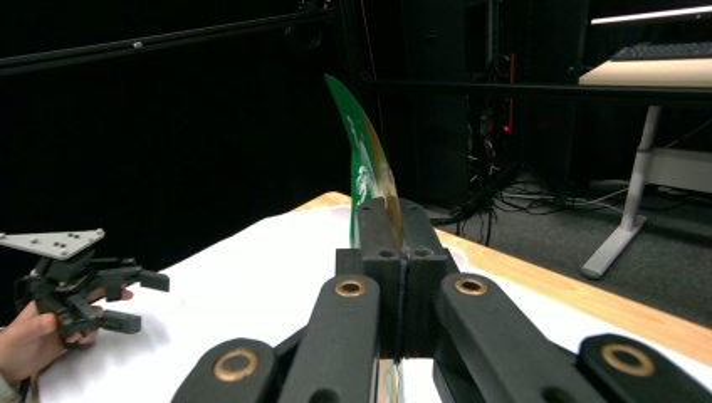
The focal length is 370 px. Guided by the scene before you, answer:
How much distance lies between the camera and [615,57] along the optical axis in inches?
47.28

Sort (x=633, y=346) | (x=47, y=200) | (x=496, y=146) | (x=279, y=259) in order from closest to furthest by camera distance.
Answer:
1. (x=633, y=346)
2. (x=279, y=259)
3. (x=47, y=200)
4. (x=496, y=146)

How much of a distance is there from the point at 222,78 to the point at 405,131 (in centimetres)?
88.3

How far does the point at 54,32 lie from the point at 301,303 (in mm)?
1030

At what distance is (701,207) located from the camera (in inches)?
66.66

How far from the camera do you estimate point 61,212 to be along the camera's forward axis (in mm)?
1099

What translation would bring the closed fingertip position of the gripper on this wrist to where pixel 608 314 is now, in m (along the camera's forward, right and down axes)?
(0.322, 0.295, 0.130)

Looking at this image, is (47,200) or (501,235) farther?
(501,235)

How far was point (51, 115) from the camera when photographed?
1.008 meters

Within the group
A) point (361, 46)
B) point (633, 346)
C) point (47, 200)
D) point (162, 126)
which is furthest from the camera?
point (361, 46)

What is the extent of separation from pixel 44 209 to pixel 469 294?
54.17 inches

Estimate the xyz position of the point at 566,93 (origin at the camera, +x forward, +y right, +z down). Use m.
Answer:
(0.986, 0.574, -0.294)

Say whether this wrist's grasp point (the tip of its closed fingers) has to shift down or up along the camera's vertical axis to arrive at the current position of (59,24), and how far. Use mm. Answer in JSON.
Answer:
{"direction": "up", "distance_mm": 476}

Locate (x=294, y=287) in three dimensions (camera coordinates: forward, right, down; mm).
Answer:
(550, -92, 131)

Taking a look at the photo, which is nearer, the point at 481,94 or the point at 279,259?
the point at 279,259

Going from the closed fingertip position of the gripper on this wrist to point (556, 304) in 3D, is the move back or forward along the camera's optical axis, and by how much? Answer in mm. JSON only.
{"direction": "forward", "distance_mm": 324}

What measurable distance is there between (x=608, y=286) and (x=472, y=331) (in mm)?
1606

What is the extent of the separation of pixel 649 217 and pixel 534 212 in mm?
479

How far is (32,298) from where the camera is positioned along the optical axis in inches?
16.32

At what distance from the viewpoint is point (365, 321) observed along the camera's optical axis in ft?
0.199

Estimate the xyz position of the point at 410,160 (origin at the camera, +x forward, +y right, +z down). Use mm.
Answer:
(1891, 285, -211)

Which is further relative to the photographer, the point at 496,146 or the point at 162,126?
the point at 496,146

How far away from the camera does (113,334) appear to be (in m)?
0.505

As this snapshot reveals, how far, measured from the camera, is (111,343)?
0.490 metres

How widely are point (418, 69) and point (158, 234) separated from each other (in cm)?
126.7

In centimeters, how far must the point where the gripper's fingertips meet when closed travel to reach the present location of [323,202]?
70.4

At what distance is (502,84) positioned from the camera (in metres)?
1.121
